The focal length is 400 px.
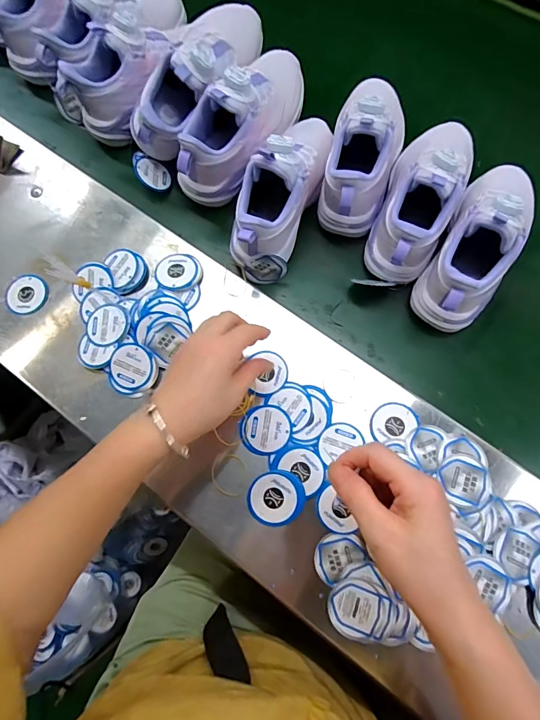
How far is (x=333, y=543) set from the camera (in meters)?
0.373

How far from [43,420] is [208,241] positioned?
0.571 meters

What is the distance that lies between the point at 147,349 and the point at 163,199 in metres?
0.227

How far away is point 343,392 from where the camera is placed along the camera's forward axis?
0.414 meters

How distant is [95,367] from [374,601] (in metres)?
0.358

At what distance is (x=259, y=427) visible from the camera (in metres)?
0.406

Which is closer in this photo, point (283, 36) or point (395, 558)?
point (395, 558)

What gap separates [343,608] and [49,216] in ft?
1.762

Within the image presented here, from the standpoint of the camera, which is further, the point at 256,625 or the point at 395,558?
the point at 256,625

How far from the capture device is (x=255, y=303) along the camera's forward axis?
0.452 m

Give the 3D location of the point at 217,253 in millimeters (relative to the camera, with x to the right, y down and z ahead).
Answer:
(-64, -128, 478)

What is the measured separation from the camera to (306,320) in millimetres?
459

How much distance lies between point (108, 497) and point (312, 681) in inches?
11.16

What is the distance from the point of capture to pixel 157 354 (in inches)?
16.63

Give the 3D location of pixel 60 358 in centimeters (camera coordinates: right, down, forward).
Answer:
(-23.1, -0.1, 43.9)

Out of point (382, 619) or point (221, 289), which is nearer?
point (382, 619)

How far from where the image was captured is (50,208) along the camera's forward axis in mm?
486

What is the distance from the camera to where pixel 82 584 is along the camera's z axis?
2.257ft

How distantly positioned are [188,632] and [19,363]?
0.365 metres

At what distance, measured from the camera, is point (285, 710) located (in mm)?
280

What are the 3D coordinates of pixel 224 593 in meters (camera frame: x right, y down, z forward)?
(-0.056, 0.286, 0.487)

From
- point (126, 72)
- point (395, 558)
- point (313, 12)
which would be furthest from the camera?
point (313, 12)

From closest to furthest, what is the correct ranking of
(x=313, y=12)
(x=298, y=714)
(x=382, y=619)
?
1. (x=298, y=714)
2. (x=382, y=619)
3. (x=313, y=12)
